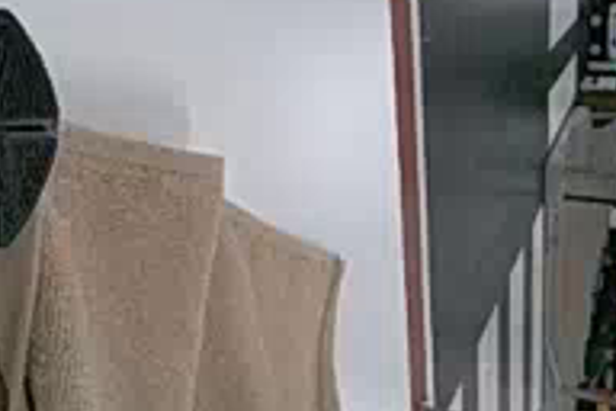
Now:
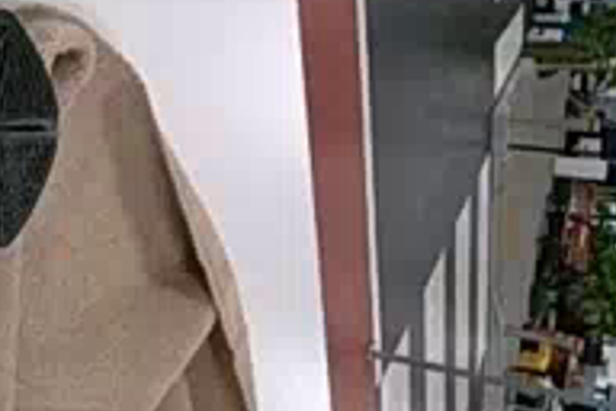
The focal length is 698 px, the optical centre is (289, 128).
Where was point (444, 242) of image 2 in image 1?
[498, 294]
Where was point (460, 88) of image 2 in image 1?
[512, 139]
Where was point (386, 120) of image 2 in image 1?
[440, 169]
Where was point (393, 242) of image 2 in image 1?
[446, 294]
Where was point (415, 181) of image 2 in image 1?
[468, 232]
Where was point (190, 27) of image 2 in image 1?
[295, 84]
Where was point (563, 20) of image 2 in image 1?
out of view
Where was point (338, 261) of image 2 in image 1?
hidden
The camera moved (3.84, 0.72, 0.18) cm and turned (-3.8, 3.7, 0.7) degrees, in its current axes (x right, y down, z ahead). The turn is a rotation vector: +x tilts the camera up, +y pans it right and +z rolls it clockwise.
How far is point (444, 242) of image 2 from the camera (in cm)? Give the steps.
Match in image 1: (498, 294)
Lens distortion: small
With the camera's turn undone = (498, 294) rotated by (3.8, -3.7, -0.7) degrees = (449, 241)
Shift in x = 449 - 444 = 5 px, too small to triangulate
Depth by eye ≈ 506.7 cm
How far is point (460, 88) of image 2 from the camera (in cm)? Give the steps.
Match in image 1: (512, 139)
Lens distortion: small
With the camera's turn undone = (512, 139) rotated by (3.8, -3.7, -0.7) degrees = (463, 90)
Shift in x = 463 - 460 = 3 px, too small to triangulate
Depth by eye ≈ 520.9 cm
